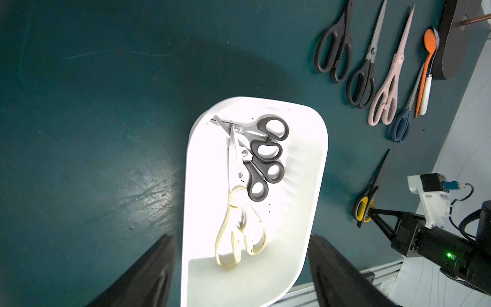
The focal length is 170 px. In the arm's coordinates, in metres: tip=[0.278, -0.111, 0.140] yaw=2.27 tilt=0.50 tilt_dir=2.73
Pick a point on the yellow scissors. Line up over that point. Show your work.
Yellow scissors: pixel (243, 223)
Spot straight below the gripper: (196, 169)
Offset right in the picture ≈ 0.057 m
Offset up in the picture ≈ -0.085 m
Picture right, in the arm's axes = (cos(yaw), sin(yaw)) = (cos(2.27), sin(2.27)) = (-0.644, 0.765)
Picture up, in the arm's axes = (-sin(yaw), cos(yaw)) = (-0.765, -0.644)
Move = offset right * picture right + offset up * picture up = 0.057 * (-0.644, 0.765) + (-0.085) * (-0.765, -0.644) = (0.028, 0.098) m
New position = tip + move = (0.278, -0.111) + (0.028, 0.098) = (0.306, -0.013) m
Length of the move = sqrt(0.028^2 + 0.098^2) = 0.102 m
Lined up already (within 0.02 m)? 0.102 >= 0.02, so no
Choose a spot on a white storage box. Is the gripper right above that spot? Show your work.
White storage box: pixel (258, 282)
Spot straight below the gripper: (196, 169)
Offset right in the picture ≈ 0.071 m
Offset up in the picture ≈ -0.168 m
Picture right, in the arm's axes = (cos(yaw), sin(yaw)) = (cos(2.27), sin(2.27)) = (-0.644, 0.765)
Picture up, in the arm's axes = (-sin(yaw), cos(yaw)) = (-0.765, -0.644)
Move = offset right * picture right + offset up * picture up = 0.071 * (-0.644, 0.765) + (-0.168) * (-0.765, -0.644) = (0.083, 0.163) m
New position = tip + move = (0.278, -0.111) + (0.083, 0.163) = (0.361, 0.052) m
Length of the move = sqrt(0.083^2 + 0.163^2) = 0.183 m
Lined up (within 0.02 m)? 0.183 >= 0.02, so no
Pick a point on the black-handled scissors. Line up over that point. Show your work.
Black-handled scissors: pixel (341, 43)
Spot straight below the gripper: (196, 169)
Offset right in the picture ≈ 0.218 m
Offset up in the picture ≈ 0.149 m
Picture right, in the arm's axes = (cos(yaw), sin(yaw)) = (cos(2.27), sin(2.27)) = (-0.644, 0.765)
Picture up, in the arm's axes = (-sin(yaw), cos(yaw)) = (-0.765, -0.644)
Move = offset right * picture right + offset up * picture up = 0.218 * (-0.644, 0.765) + 0.149 * (-0.765, -0.644) = (-0.254, 0.071) m
New position = tip + move = (0.278, -0.111) + (-0.254, 0.071) = (0.024, -0.040) m
Length of the move = sqrt((-0.254)^2 + 0.071^2) = 0.264 m
Lined up already (within 0.02 m)? 0.264 >= 0.02, so no
